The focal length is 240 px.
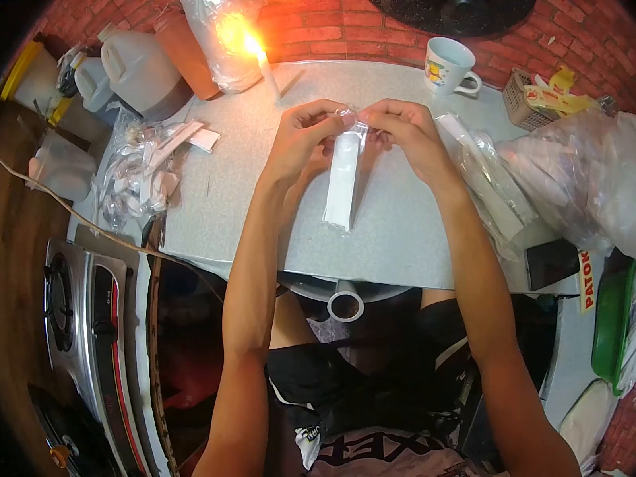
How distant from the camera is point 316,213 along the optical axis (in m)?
0.359

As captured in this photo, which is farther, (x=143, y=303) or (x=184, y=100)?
(x=184, y=100)

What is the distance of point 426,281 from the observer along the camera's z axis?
1.058 feet

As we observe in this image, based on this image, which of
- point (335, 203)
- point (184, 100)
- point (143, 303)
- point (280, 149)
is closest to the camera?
point (280, 149)

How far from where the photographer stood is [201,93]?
0.399 m

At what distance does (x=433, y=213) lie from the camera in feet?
1.105

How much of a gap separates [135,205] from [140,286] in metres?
0.154

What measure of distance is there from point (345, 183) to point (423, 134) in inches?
4.64

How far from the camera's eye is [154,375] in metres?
0.348

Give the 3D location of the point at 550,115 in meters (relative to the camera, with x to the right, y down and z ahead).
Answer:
(0.421, -0.235, 0.247)

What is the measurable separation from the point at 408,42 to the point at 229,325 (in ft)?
1.886

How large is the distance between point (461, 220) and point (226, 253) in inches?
13.45

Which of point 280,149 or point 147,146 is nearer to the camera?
point 280,149

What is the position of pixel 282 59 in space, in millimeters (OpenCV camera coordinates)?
(-85, -387, 421)

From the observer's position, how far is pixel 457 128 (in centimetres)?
33.9

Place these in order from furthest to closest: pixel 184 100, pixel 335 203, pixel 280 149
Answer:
pixel 184 100 > pixel 335 203 > pixel 280 149

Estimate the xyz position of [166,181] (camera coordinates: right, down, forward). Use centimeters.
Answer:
(-28.4, -10.6, 38.4)

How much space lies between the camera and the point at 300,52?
399 mm

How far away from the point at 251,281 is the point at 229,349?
10.5 centimetres

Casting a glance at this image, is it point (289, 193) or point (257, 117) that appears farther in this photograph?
point (257, 117)

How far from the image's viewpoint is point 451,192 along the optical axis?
0.864ft

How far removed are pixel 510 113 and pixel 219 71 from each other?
1.903 ft

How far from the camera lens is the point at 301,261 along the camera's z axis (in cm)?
35.2
